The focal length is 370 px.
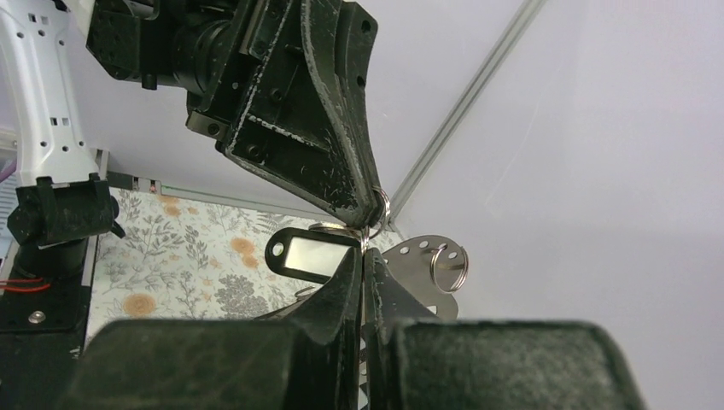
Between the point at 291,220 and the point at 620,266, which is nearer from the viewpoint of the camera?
the point at 620,266

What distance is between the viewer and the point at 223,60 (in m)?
0.181

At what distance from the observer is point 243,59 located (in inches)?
7.14

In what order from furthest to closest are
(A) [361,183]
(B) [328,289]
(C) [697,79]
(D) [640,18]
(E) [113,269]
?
(D) [640,18]
(C) [697,79]
(E) [113,269]
(A) [361,183]
(B) [328,289]

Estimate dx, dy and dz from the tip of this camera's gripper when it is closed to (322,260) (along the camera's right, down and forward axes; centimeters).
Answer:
(-1.8, 0.3, 0.9)

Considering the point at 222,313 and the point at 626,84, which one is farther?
the point at 626,84

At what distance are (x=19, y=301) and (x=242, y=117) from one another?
445mm

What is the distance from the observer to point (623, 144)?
667mm

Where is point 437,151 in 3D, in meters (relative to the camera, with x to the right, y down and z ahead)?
(0.198, -0.158, 1.016)

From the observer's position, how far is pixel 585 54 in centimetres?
74.4

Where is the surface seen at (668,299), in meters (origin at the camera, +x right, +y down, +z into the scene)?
(0.485, 0.144, 0.585)

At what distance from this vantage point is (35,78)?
1.237ft

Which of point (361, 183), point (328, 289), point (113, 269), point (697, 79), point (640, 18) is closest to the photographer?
point (328, 289)

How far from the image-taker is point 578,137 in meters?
0.732

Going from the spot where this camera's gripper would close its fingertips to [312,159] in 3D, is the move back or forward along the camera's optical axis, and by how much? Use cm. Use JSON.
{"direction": "forward", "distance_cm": 1.9}

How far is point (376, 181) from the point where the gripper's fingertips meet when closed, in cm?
3.3

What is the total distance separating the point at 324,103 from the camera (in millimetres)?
162

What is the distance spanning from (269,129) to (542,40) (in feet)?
2.793

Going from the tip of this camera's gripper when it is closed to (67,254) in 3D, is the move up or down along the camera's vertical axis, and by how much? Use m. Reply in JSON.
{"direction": "down", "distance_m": 0.036}

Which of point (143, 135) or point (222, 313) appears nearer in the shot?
point (222, 313)

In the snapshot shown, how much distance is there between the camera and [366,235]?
0.506 feet

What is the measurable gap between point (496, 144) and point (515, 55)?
21.5 cm

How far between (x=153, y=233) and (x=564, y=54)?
2.873 ft

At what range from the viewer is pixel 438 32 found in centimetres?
81.6

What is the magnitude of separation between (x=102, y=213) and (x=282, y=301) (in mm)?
304

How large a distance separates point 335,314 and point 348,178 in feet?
0.270

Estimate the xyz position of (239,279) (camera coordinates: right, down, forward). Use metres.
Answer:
(-0.213, 0.119, 0.624)
